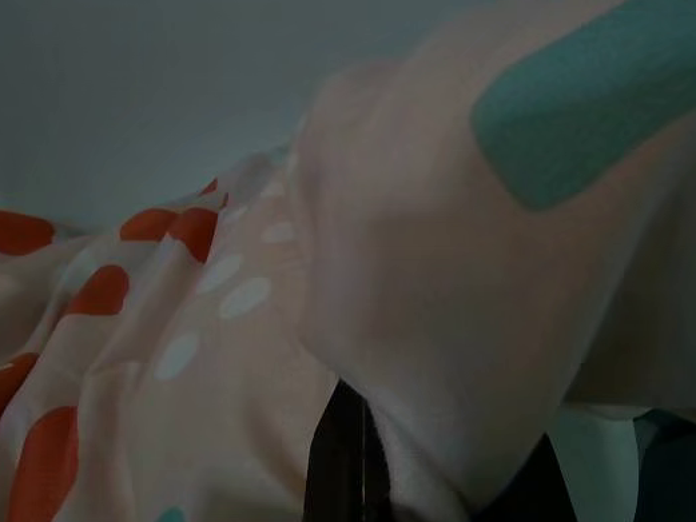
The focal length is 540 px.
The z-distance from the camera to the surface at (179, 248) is 6.4 in.
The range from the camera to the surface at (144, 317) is 5.7 in.
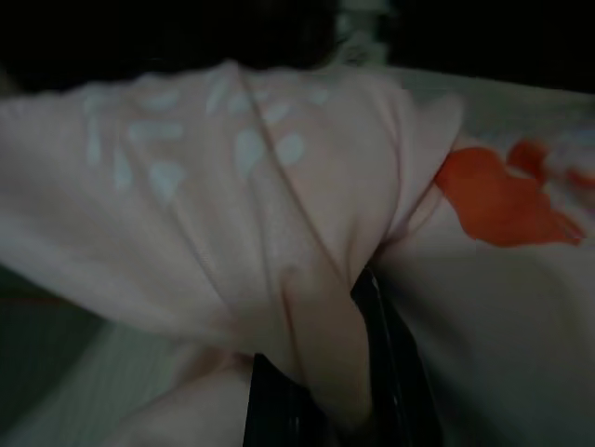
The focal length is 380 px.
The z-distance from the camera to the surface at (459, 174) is 4.0 in.
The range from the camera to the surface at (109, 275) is 3.1 in.
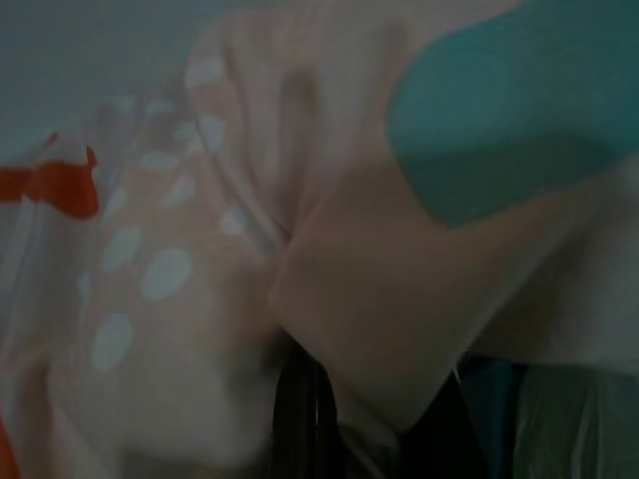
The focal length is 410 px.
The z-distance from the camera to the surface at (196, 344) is 3.4 in.
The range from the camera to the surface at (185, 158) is 4.4 in.
